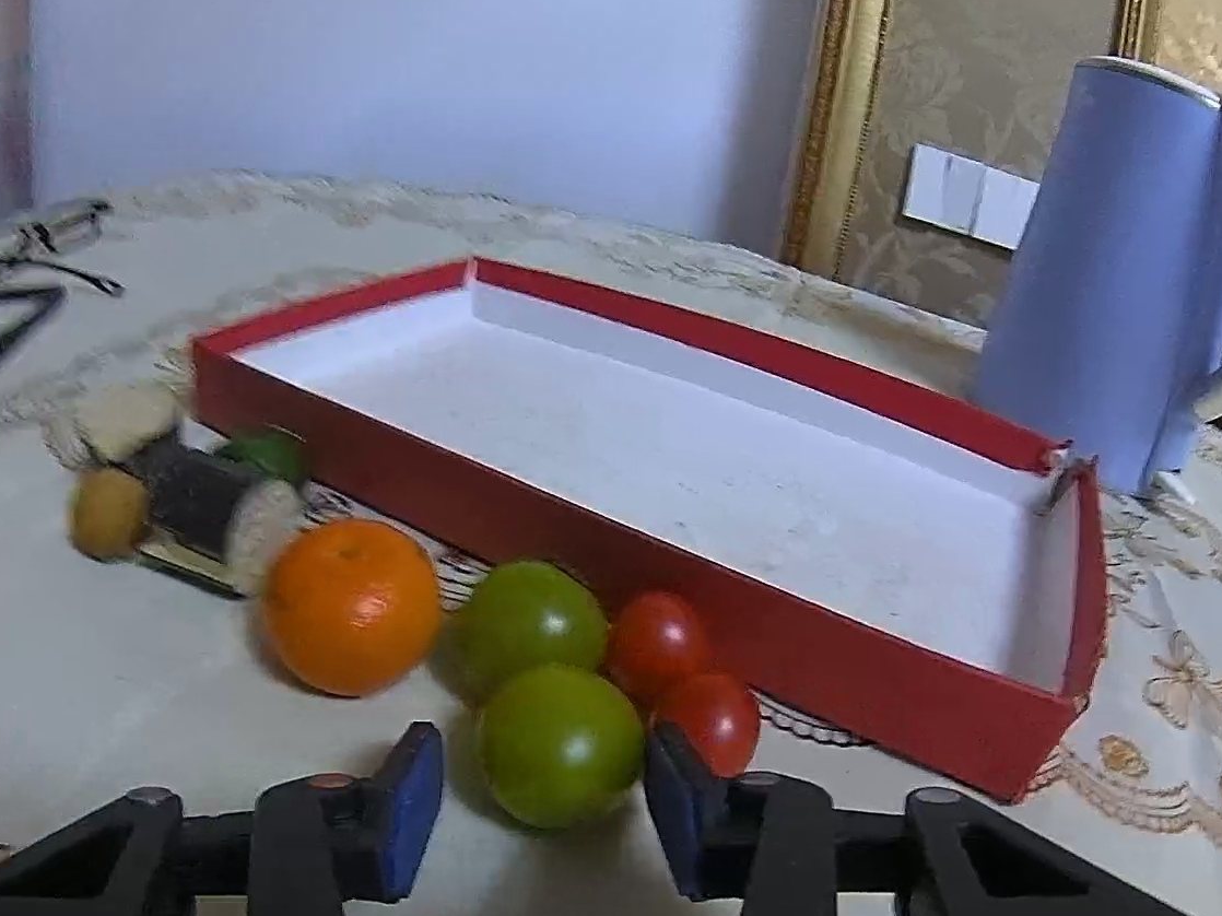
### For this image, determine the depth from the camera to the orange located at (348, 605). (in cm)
Close to 18.0 centimeters.

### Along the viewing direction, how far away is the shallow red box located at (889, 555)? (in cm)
I'd estimate 27.3 centimeters.

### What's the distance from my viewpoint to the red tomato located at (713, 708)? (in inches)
I'd say 6.5 inches.

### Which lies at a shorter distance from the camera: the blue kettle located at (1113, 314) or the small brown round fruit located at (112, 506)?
The small brown round fruit is closer.

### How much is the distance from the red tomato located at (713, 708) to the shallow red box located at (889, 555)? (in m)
Straight line: 0.142 meters.

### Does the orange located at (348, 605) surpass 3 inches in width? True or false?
false

